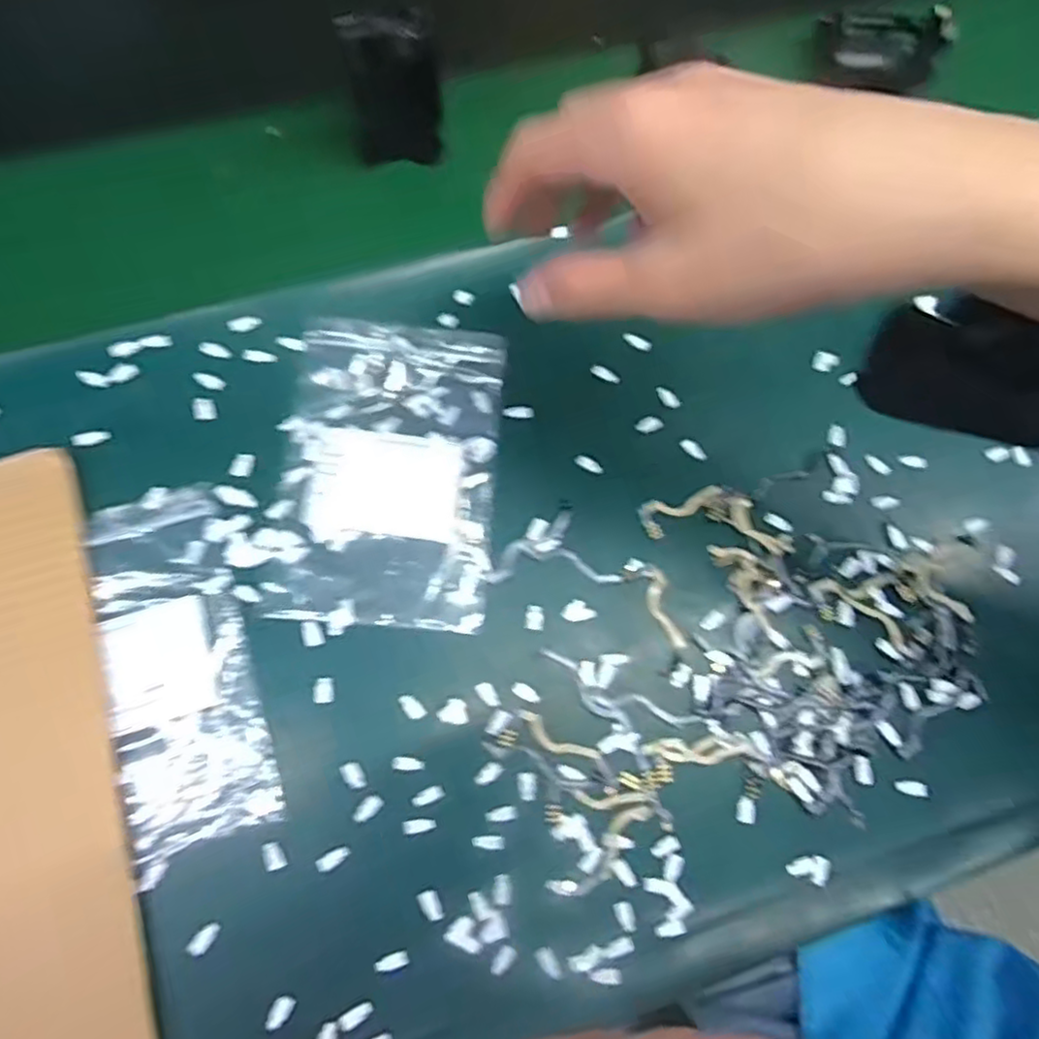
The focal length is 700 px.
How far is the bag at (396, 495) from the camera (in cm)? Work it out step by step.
Edges: (380, 323), (380, 627)
Real span ≈ 14.7 cm
Span in the image = 627 − 323 = 304 px
Depth = focal length × real span / span in the image = 700 × 14.7 / 304 = 33.8 cm
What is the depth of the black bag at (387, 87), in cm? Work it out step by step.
Edges: (385, 9), (416, 164)
Real span ≈ 8.6 cm
Span in the image = √((416 − 385)² + (164 − 9)²) = 158 px
Depth = focal length × real span / span in the image = 700 × 8.6 / 158 = 38.1 cm
